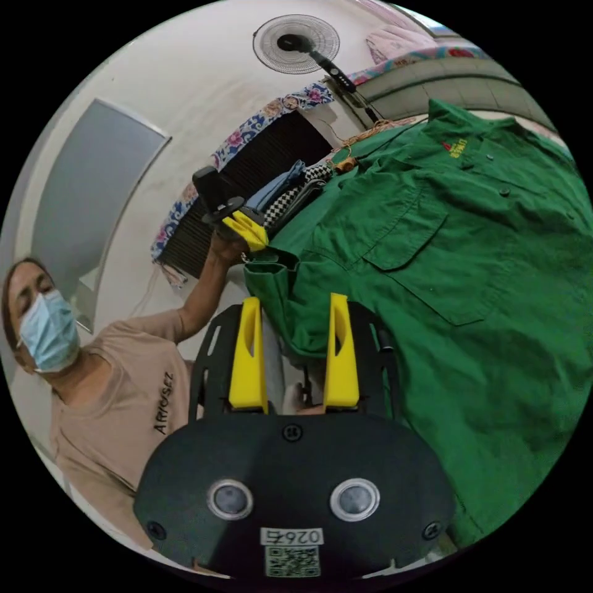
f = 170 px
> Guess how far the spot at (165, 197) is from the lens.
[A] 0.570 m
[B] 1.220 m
B
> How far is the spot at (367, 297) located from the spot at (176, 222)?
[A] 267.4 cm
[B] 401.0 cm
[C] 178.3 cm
C
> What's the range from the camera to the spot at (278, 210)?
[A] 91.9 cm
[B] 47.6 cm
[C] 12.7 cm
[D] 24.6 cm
A
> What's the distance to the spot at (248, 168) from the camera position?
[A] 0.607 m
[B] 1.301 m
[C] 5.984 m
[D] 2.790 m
B
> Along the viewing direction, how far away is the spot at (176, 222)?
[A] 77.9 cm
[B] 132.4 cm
B
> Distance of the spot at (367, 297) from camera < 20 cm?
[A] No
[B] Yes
A
